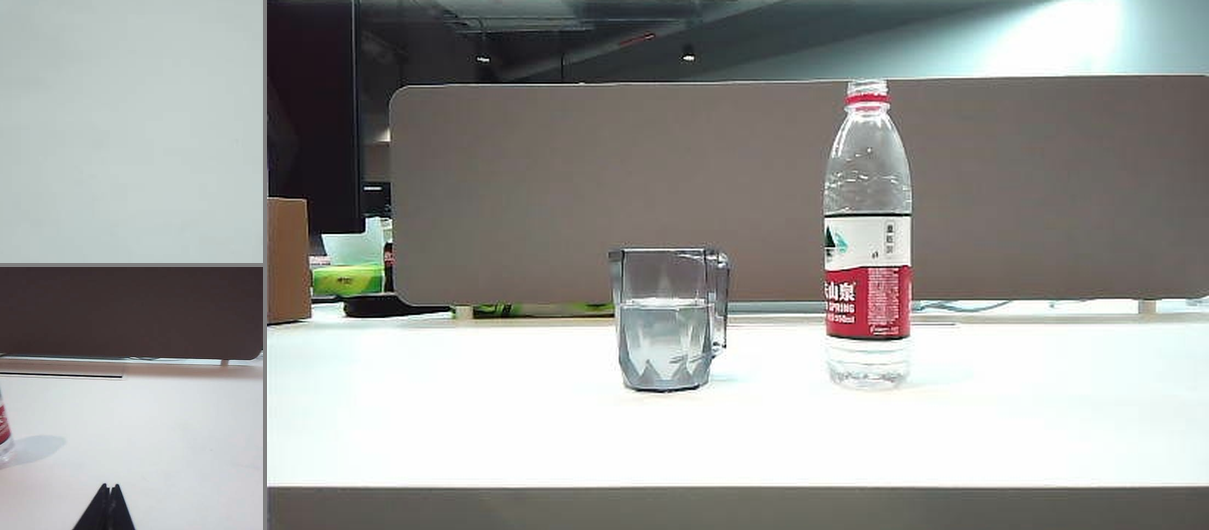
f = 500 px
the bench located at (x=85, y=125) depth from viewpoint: 371 mm.
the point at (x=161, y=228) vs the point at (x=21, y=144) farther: The point at (x=21, y=144).
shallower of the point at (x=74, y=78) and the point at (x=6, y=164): The point at (x=6, y=164).
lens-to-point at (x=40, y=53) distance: 447 mm.
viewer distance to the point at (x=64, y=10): 518 mm.
